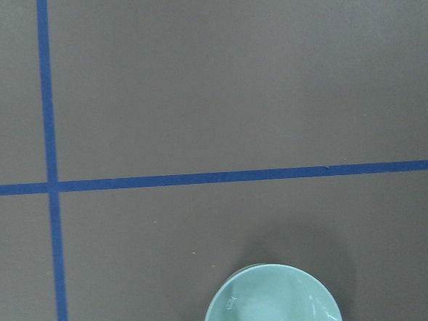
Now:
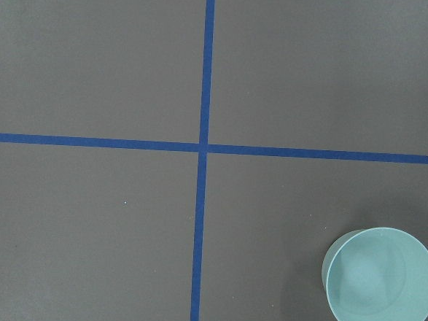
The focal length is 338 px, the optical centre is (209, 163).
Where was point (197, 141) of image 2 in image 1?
[44, 180]
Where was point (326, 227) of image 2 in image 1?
[213, 265]
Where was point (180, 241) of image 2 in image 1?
[36, 303]
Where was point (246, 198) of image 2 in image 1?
[113, 242]
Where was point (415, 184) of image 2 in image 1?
[315, 200]
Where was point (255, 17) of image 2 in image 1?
[100, 25]
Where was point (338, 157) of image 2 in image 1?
[218, 179]
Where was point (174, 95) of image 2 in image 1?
[10, 128]
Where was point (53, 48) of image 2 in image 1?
out of view
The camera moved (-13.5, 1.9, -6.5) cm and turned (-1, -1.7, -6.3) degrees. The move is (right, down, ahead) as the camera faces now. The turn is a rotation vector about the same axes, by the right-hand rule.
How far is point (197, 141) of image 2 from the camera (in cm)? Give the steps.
Same point in image 1: (44, 180)
Lens distortion: small
Without the rotation = (44, 180) rotated by (1, 1.7, 6.3) degrees = (56, 157)
Disparity in x = 56 - 197 = -141 px
Pixels from centre = 56 - 209 = -153 px
Depth = (focal length × move right - pixels from centre × move ahead) / disparity = (338 × (-13.5) - (-153) × (-6.5)) / (-141) = (-4563 - 994.5) / (-141) = -5557.5 / (-141) = 39.4 cm
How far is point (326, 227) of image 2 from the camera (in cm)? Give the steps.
Same point in image 1: (213, 265)
Lens distortion: small
Without the rotation = (213, 265) rotated by (1, 1.7, 6.3) degrees = (212, 259)
Disparity in x = 212 - 326 = -114 px
Pixels from centre = 212 - 209 = 3 px
Depth = (focal length × move right - pixels from centre × move ahead) / disparity = (338 × (-13.5) - 3 × (-6.5)) / (-114) = (-4563 - (-19.5)) / (-114) = -4543.5 / (-114) = 39.9 cm
